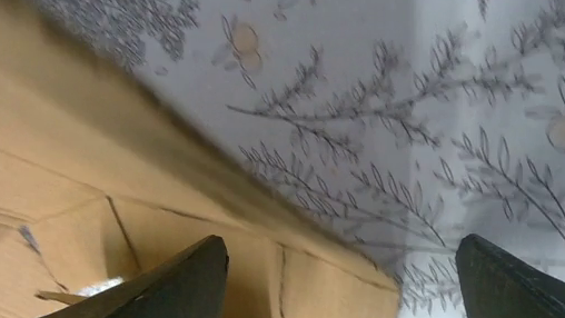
Along the gripper's pointing direction, how far is the fingertip plane from the cardboard located at (47, 181) (inches)?
Answer:
2.1 inches
what sideways move puts the gripper in line with the cardboard located at (47, 181) (inches)?
Answer:
5.1 inches to the left
